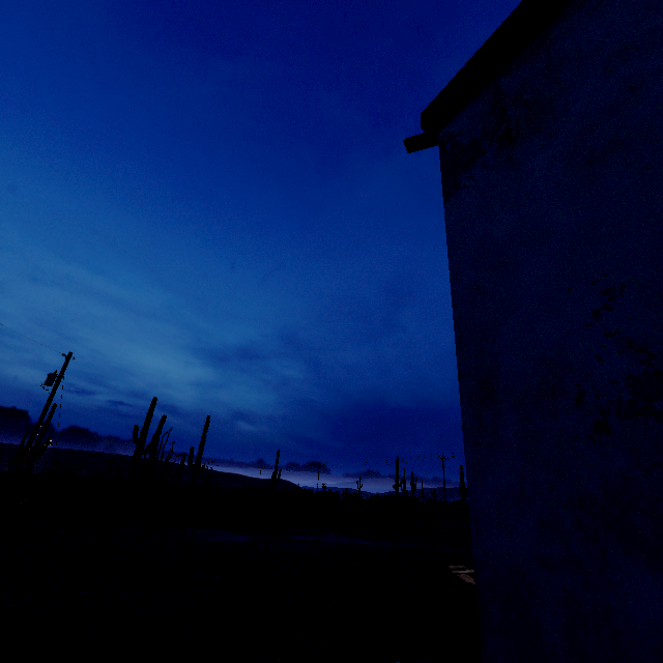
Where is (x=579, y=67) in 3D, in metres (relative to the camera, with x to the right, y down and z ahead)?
(1.23, -1.30, 1.64)

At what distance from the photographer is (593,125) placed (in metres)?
1.49

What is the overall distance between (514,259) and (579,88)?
874mm

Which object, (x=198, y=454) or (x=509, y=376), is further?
(x=198, y=454)

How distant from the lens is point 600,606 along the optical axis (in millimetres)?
1014

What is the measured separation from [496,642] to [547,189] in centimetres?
191

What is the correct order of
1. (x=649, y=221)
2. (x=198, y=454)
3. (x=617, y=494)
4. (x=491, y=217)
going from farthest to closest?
(x=198, y=454) > (x=491, y=217) > (x=649, y=221) > (x=617, y=494)

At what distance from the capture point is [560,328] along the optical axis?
1.35 metres

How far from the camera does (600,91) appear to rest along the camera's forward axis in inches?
59.4

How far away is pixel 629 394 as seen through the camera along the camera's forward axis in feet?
3.62

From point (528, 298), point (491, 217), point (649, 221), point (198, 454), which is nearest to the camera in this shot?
point (649, 221)

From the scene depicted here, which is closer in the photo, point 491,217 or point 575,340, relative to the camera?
point 575,340

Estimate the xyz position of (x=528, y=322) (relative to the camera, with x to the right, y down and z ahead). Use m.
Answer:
(0.88, -0.04, 1.47)

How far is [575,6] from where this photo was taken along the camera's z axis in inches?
69.7

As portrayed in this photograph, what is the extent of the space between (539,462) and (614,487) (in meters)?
0.24

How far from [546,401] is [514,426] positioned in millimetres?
167

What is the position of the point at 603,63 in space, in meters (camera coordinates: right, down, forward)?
(1.26, -1.24, 1.54)

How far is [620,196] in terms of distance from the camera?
131 cm

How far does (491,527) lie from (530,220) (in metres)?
1.41

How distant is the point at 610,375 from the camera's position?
3.81ft

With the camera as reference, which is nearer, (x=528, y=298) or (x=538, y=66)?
(x=528, y=298)

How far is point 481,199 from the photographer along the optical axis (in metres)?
1.94

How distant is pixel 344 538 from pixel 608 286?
18.4 m
